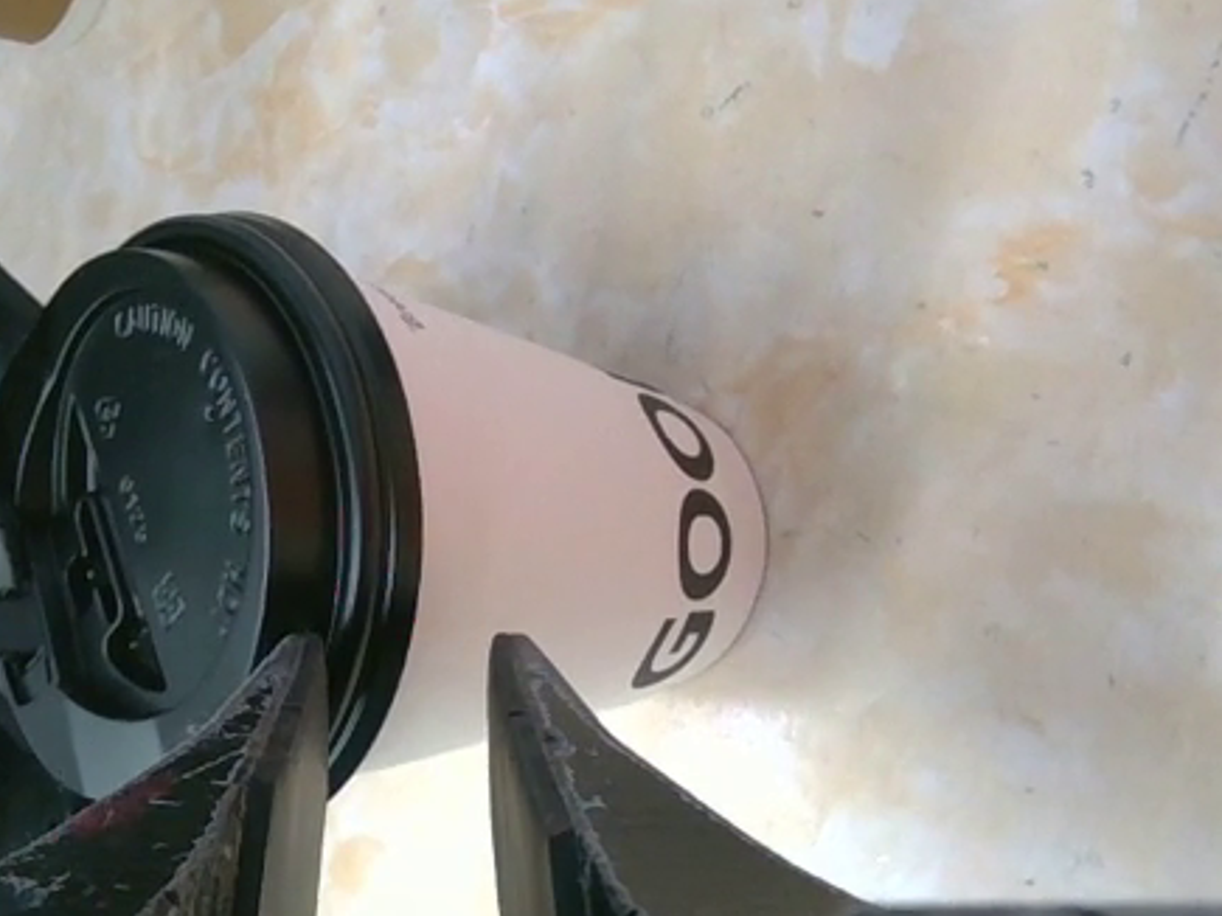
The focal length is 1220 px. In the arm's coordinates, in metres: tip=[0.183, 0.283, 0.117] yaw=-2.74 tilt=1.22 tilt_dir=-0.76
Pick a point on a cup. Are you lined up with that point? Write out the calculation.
Cup: at (287, 456)
Where the gripper would land if lowered straight down: (417, 659)
Gap right in the picture ≈ -0.006 m
Gap up in the picture ≈ 0.024 m
Picture right, in the arm's axes = (cos(yaw), sin(yaw)) = (cos(-2.74), sin(-2.74)) = (-0.920, -0.391)
Picture up, in the arm's axes = (-sin(yaw), cos(yaw)) = (0.391, -0.920)
Move = gap right × picture right + gap up × picture up = -0.006 × (-0.920, -0.391) + 0.024 × (0.391, -0.920) = (0.015, -0.020) m
Target = tip + move = (0.183, 0.283) + (0.015, -0.020) = (0.198, 0.263) m
Length of the move = √(0.015² + (-0.020)²) = 0.025 m
Lined up (within 0.02 m)? 0.025 ≥ 0.02, so no
